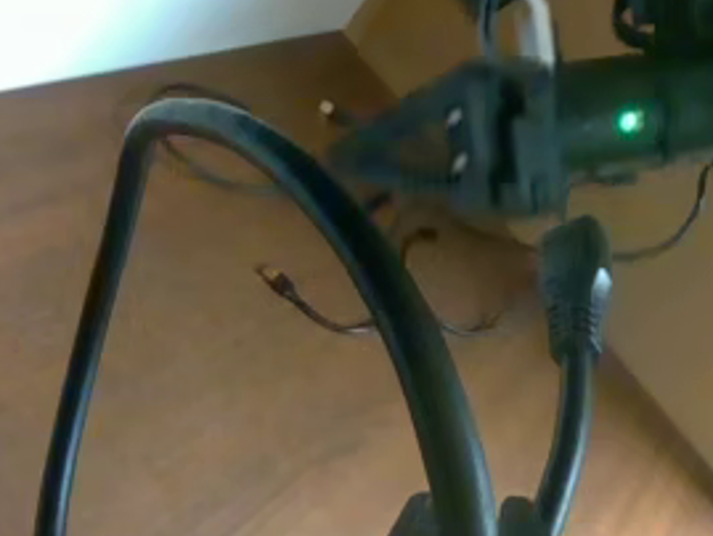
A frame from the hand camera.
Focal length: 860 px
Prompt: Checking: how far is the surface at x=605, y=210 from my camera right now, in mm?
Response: 998 mm

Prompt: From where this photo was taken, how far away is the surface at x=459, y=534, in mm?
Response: 80 mm

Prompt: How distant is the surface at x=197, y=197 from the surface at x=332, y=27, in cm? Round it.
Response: 39 cm

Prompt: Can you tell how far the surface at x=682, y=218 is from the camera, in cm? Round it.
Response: 94 cm

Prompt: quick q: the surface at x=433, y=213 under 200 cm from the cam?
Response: yes

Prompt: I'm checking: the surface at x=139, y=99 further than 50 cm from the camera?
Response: yes

